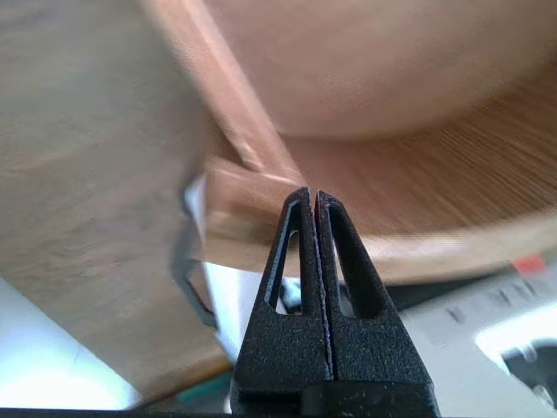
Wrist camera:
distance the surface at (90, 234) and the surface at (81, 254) about 0.052 metres
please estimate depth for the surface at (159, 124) about 0.669 metres
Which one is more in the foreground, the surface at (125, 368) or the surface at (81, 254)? the surface at (81, 254)
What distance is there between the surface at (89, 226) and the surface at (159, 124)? about 0.251 metres
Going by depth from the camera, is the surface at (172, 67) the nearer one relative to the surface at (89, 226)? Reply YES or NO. YES
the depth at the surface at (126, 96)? about 0.641 metres
